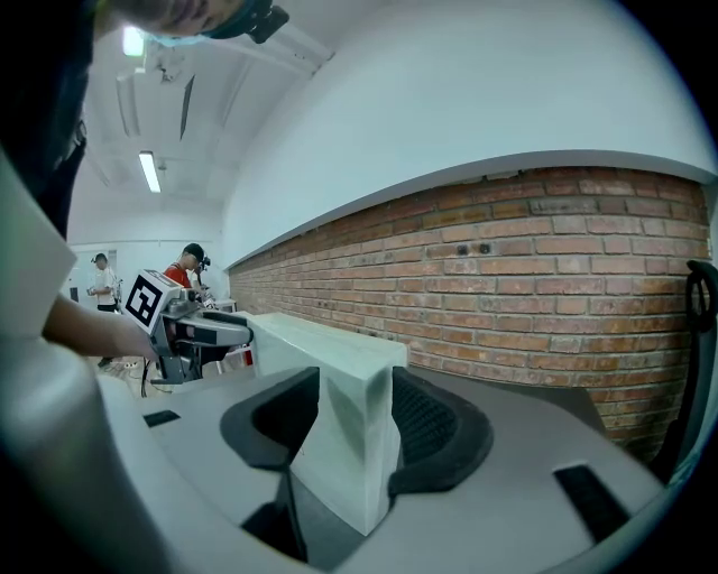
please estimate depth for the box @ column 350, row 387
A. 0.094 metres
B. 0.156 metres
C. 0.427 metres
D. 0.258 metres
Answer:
A
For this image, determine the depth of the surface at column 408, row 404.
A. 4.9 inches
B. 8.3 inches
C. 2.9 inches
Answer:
C
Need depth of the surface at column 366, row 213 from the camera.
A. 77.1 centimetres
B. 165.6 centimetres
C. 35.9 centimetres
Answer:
A
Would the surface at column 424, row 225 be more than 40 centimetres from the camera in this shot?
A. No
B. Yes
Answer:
B
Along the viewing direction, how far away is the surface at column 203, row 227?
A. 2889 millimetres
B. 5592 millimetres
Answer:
A
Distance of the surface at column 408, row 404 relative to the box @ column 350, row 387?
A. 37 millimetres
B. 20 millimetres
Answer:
A
